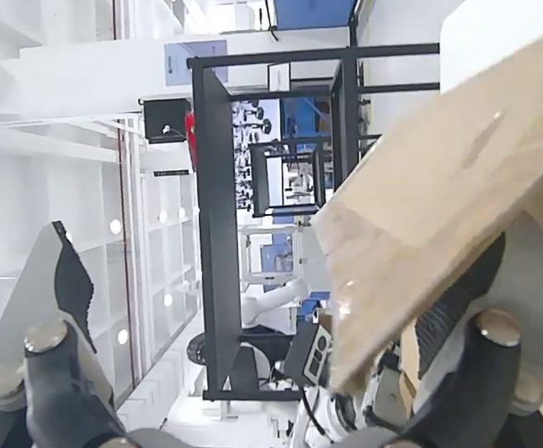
[request] Please verify whether the lens is less than 1 inch from the surface at (5,424). Reply YES or NO.
[reply] NO
[request] Which of the surface at (210,160) and the surface at (480,50) is the camera farther from?
[reply] The surface at (210,160)
[request] Is the camera closer to the surface at (212,355) than to the surface at (526,238)? Reply YES or NO.
[reply] NO
